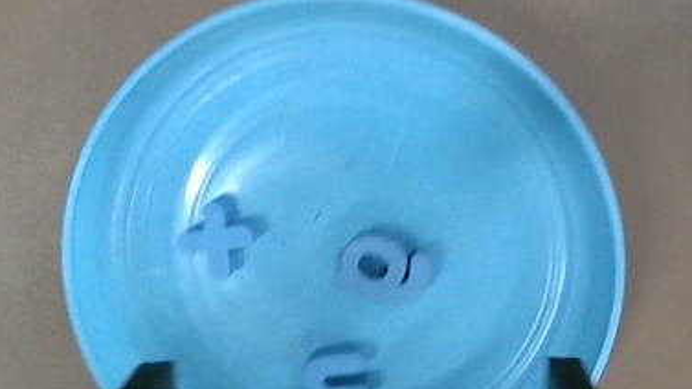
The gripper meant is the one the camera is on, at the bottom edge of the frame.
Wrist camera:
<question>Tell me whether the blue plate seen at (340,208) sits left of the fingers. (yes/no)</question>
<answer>yes</answer>
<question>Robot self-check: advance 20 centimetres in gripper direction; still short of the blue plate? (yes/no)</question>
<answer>no</answer>
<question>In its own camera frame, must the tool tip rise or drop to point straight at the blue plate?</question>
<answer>up</answer>
